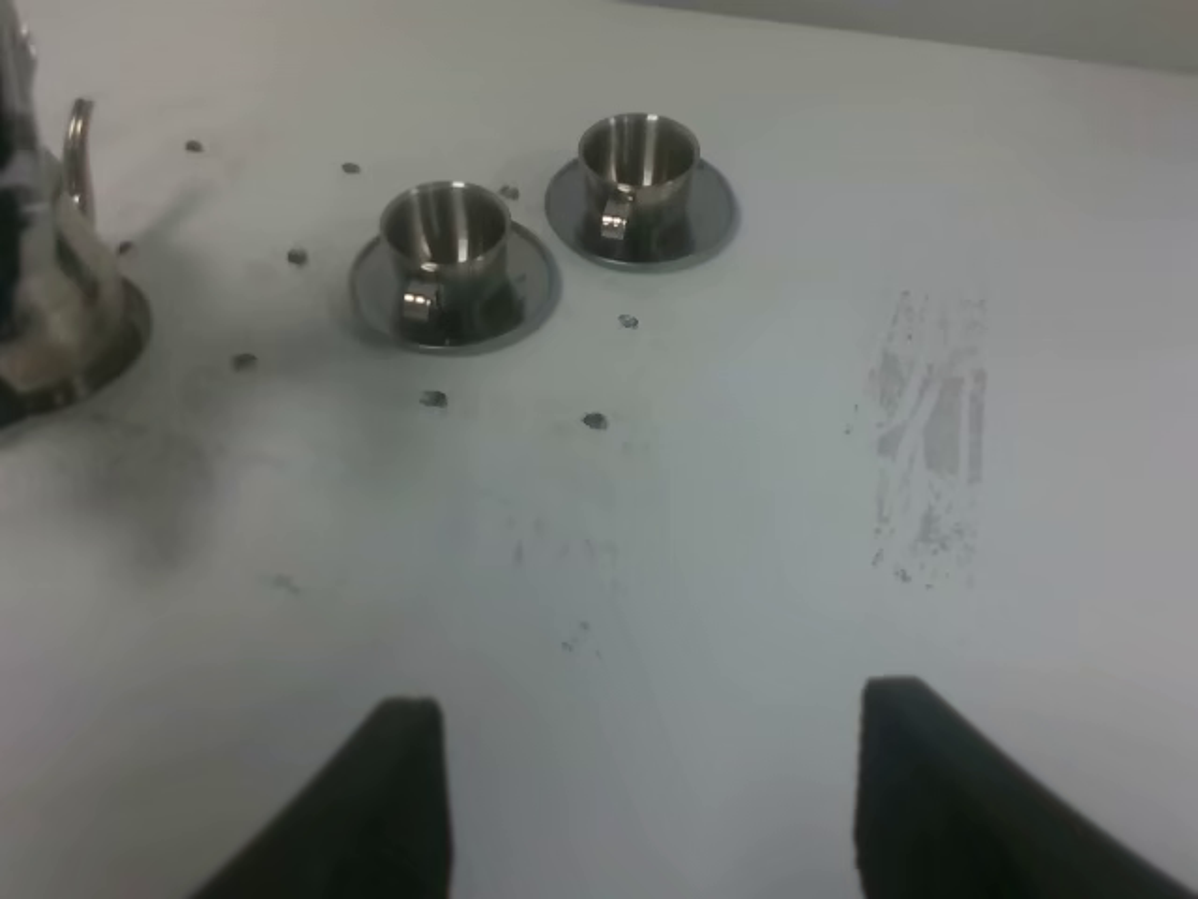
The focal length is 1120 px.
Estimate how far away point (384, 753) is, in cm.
10.2
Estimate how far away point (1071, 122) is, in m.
0.618
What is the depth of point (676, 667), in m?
0.398
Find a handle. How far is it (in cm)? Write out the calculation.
Position in the image: (613, 225)
Endpoints: (610, 239), (621, 194)
Size in pixels = sqrt((621 - 610)**2 + (239 - 194)**2) = 46 px
Physical size ~ 2.2 cm
Depth = focal length * physical size / size in pixels = 1120 * 2.2 / 46 = 53.6 cm
